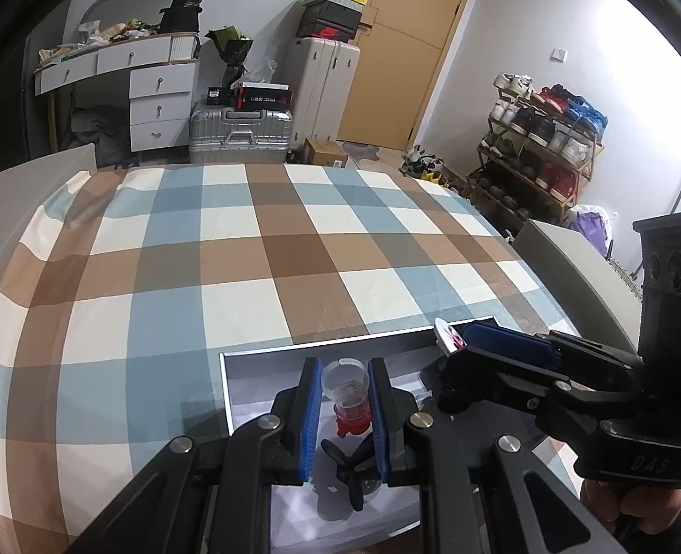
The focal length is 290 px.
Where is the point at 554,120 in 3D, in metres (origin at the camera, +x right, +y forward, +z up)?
(1.072, 1.000, 0.818)

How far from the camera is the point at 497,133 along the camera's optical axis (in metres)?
1.387

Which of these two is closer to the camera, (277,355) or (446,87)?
(277,355)

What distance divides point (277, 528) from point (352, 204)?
36.6 centimetres

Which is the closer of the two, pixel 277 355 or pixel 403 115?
pixel 277 355

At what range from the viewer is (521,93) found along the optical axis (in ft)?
3.565

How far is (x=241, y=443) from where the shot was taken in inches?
2.55

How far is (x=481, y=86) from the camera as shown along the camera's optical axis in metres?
1.577

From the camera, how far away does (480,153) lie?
59.45 inches

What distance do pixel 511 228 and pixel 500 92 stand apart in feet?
2.713

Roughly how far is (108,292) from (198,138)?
1156 millimetres

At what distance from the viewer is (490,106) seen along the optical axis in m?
1.562

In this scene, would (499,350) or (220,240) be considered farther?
(220,240)

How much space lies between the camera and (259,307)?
223 millimetres

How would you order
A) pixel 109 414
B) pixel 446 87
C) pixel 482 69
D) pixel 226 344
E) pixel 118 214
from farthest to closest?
pixel 446 87
pixel 482 69
pixel 118 214
pixel 226 344
pixel 109 414

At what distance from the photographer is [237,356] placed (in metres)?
0.123

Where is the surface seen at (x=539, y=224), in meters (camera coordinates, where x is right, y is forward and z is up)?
(0.390, 0.464, 0.110)

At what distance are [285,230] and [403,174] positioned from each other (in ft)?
5.560

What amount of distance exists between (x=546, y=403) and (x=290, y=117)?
4.513 ft

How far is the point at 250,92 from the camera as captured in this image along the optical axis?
1.021 metres

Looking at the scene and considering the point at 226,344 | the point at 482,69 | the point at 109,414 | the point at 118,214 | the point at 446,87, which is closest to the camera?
the point at 109,414

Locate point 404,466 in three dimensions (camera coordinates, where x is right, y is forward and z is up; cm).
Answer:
(1.6, 6.1, -4.8)

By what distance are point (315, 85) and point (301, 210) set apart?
128.1cm
